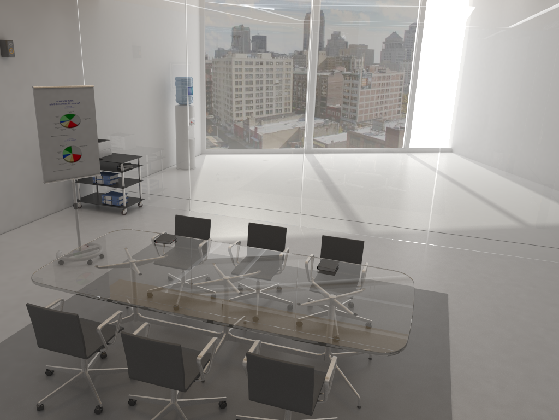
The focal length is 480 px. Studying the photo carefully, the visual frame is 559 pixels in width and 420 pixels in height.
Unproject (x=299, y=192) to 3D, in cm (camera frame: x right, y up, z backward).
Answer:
(31, 26, -729)

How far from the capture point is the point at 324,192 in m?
7.17

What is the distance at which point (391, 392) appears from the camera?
151 inches

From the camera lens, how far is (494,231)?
6.59m

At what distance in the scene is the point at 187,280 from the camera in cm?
397

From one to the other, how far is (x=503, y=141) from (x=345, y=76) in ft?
7.29

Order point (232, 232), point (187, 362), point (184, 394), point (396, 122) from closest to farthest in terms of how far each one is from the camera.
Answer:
point (187, 362)
point (184, 394)
point (396, 122)
point (232, 232)

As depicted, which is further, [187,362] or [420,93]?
[420,93]

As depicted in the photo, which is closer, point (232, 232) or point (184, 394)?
point (184, 394)

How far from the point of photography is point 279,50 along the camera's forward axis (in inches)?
267

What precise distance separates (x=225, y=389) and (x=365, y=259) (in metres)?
3.06

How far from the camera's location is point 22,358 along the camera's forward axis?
13.3 feet

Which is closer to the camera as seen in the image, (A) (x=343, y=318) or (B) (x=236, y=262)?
(A) (x=343, y=318)

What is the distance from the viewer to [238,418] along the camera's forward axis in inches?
134

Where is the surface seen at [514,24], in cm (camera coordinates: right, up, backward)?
(283, 223, -584)

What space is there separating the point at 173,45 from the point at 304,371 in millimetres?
5833

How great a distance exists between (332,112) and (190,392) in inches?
172

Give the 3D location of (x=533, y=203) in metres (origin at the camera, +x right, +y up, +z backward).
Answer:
(3.32, 0.08, -6.35)

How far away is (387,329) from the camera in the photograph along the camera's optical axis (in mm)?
3362

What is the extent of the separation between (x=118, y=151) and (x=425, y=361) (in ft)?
19.6

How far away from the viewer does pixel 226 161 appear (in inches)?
296

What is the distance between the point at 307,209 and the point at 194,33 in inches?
121

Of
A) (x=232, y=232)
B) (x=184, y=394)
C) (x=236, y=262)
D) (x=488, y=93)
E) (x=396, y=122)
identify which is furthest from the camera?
(x=232, y=232)
